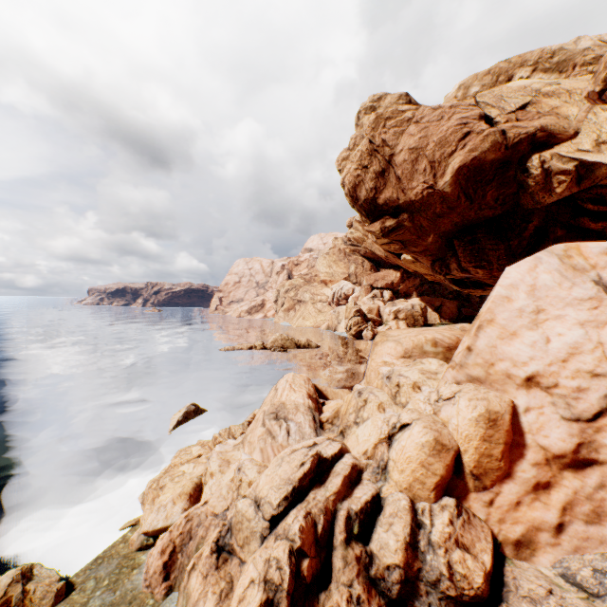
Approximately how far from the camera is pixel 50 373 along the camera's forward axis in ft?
111

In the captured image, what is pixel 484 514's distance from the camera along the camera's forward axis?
24.3ft

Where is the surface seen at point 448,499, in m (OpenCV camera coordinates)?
(3.51, 4.75, 7.36)

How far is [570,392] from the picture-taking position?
291 inches

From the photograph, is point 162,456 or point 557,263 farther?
point 162,456

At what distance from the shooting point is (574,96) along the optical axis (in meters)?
29.8

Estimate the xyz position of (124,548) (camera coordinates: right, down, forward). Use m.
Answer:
(-6.38, 8.75, 10.84)

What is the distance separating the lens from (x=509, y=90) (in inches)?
1336

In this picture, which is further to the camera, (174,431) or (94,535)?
(174,431)

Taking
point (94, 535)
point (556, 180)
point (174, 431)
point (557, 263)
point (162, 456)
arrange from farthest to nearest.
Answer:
point (556, 180)
point (174, 431)
point (162, 456)
point (94, 535)
point (557, 263)

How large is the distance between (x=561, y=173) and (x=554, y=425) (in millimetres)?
32202

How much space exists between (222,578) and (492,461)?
7.18 m

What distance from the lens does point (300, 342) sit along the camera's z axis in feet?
173

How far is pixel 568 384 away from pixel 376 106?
2053 inches

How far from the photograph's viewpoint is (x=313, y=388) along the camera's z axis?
1241 cm

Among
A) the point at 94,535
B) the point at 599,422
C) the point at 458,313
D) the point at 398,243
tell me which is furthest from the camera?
the point at 458,313

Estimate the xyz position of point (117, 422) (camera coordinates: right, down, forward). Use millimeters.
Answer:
(-13337, 8518, 21719)

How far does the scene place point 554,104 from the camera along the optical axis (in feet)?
101

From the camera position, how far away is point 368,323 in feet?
222

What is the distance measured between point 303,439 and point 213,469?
3396 millimetres

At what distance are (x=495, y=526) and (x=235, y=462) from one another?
26.0ft

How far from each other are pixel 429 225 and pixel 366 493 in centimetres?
3592

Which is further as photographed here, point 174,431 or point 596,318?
point 174,431
